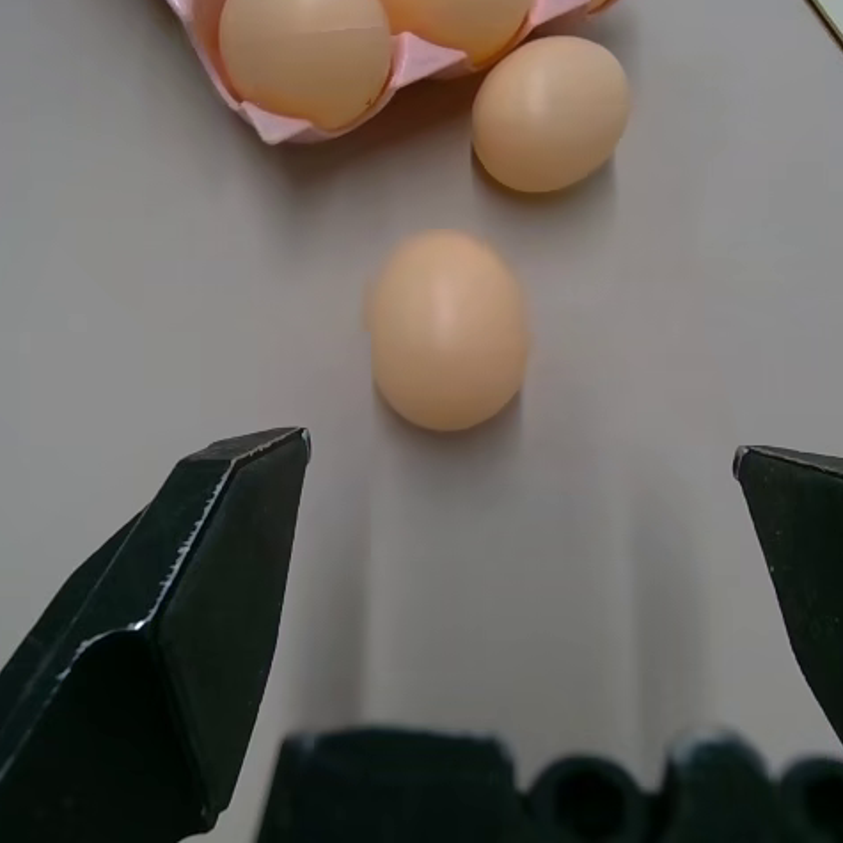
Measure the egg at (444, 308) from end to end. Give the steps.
Real size ≈ 4.7 cm
Opposite edges: (433, 231), (461, 429)
Size in pixels = √((461 − 433)² + (429 − 231)²) = 200 px
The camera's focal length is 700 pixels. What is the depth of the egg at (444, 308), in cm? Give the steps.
Distance = focal length × real size / size in pixels = 700 × 4.7 / 200 = 16.4 cm
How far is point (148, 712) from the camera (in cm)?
6.0
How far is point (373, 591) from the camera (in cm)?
16.1
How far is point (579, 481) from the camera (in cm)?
17.8
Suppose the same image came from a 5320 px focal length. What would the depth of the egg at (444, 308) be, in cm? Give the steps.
Distance = focal length × real size / size in pixels = 5320 × 4.7 / 200 = 125.0 cm
